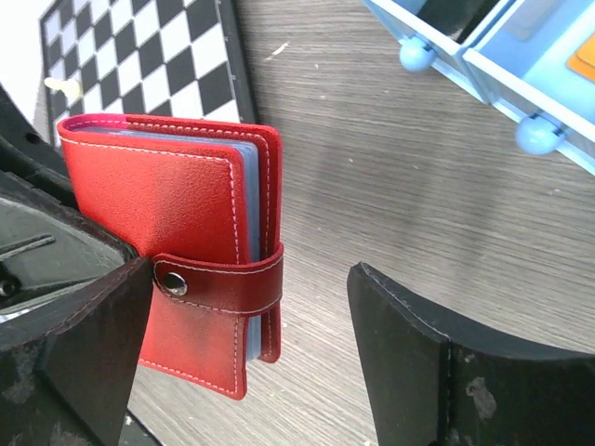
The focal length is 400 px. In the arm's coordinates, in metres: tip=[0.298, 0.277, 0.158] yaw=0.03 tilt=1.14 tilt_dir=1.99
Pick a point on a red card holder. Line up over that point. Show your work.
Red card holder: pixel (157, 188)
Going straight down, the gripper lands at: (248, 269)
Error right in the picture ~ -0.008 m
Error up in the picture ~ 0.025 m
Picture right, in the arm's axes = (cos(yaw), sin(yaw)) = (cos(0.03), sin(0.03)) = (1.000, 0.030)
Picture up, in the arm's axes = (-sin(yaw), cos(yaw)) = (-0.030, 1.000)
Move = error right * picture right + error up * picture up = -0.008 * (1.000, 0.030) + 0.025 * (-0.030, 1.000) = (-0.009, 0.025) m
Target = tip + move = (0.298, 0.277) + (-0.009, 0.025) = (0.289, 0.302) m
Length of the move = sqrt((-0.009)**2 + 0.025**2) = 0.027 m
Already lined up (within 0.02 m)? 0.027 >= 0.02, so no
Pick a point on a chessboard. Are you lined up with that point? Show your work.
Chessboard: pixel (152, 56)
Going straight down, the gripper lands at: (248, 269)
Error right in the picture ~ -0.212 m
Error up in the picture ~ 0.202 m
Picture right, in the arm's axes = (cos(yaw), sin(yaw)) = (cos(0.03), sin(0.03)) = (1.000, 0.030)
Picture up, in the arm's axes = (-sin(yaw), cos(yaw)) = (-0.030, 1.000)
Move = error right * picture right + error up * picture up = -0.212 * (1.000, 0.030) + 0.202 * (-0.030, 1.000) = (-0.218, 0.196) m
Target = tip + move = (0.298, 0.277) + (-0.218, 0.196) = (0.080, 0.473) m
Length of the move = sqrt((-0.218)**2 + 0.196**2) = 0.293 m
Lined up (within 0.02 m)? 0.293 >= 0.02, so no
